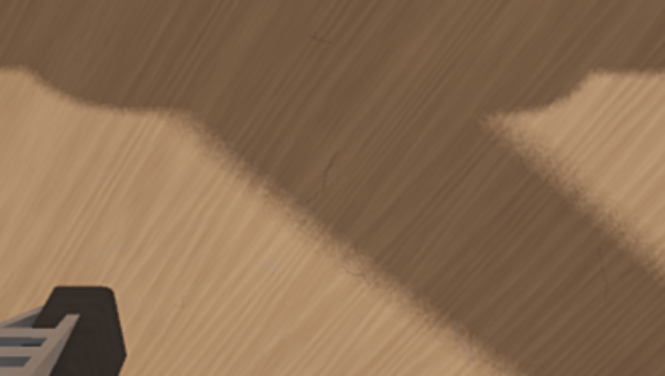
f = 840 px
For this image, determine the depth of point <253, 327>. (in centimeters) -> about 24.0 cm
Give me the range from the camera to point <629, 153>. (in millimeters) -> about 206 mm
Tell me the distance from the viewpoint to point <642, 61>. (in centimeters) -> about 19.3 cm
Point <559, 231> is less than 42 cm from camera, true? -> yes
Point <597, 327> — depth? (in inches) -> about 9.3 in
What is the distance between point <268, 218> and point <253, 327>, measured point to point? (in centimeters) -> about 3.7 cm
